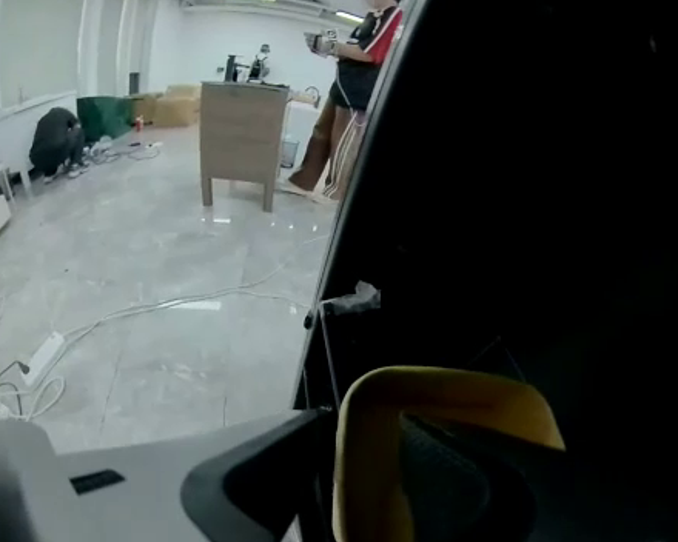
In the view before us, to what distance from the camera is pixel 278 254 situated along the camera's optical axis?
4.023 feet

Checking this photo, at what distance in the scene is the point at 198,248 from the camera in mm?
1124

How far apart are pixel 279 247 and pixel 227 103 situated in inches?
32.11

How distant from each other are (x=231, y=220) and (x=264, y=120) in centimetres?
59.6

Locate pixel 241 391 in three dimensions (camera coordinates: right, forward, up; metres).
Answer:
(-0.336, 0.694, -0.398)

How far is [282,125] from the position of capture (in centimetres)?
116.3

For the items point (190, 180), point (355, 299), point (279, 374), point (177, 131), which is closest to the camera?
point (355, 299)

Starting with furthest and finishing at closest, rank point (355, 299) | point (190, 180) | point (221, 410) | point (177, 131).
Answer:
point (177, 131), point (190, 180), point (221, 410), point (355, 299)

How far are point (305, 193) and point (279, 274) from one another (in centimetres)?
99.7

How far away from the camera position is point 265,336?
0.867 metres

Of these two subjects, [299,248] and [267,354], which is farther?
[299,248]

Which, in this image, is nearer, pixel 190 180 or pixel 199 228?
pixel 199 228

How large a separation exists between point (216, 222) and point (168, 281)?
0.501 m

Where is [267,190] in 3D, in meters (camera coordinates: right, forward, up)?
(-0.444, 1.409, 0.505)

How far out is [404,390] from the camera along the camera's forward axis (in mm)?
115

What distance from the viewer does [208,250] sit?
113.4cm

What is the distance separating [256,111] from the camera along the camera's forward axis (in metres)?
1.090

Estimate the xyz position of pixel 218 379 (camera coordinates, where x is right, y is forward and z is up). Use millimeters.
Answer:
(-422, 704, -362)

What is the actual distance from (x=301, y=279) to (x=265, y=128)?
2.751 feet

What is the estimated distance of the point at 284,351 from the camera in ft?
2.748

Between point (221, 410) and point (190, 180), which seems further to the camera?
point (190, 180)

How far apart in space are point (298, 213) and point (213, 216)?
21.74 inches

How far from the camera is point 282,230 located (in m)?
1.407
